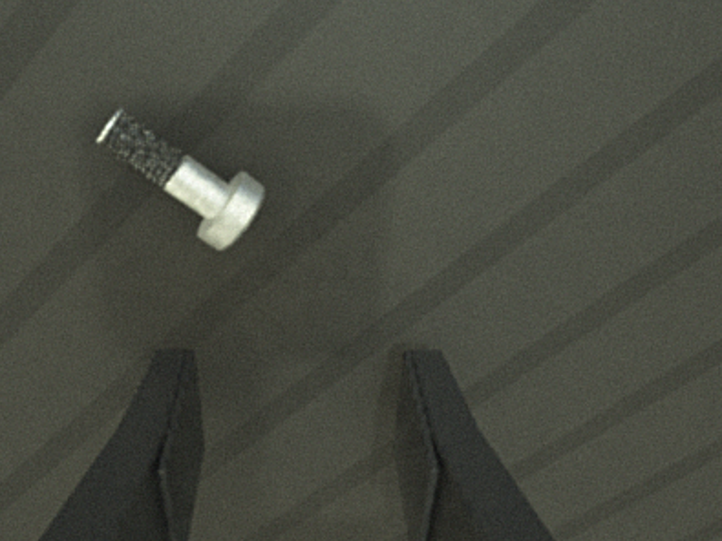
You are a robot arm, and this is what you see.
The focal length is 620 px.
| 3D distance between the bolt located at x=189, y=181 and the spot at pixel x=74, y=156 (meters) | 0.020 |
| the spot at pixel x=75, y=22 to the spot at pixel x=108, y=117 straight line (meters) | 0.013 |
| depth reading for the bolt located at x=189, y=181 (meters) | 0.083 |
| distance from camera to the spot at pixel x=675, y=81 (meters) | 0.092 |
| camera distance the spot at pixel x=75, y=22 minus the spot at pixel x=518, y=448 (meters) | -0.048 |
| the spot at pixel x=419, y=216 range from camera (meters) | 0.099 |
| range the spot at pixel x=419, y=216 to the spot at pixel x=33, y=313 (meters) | 0.066 |
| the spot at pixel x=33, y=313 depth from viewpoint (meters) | 0.101 |
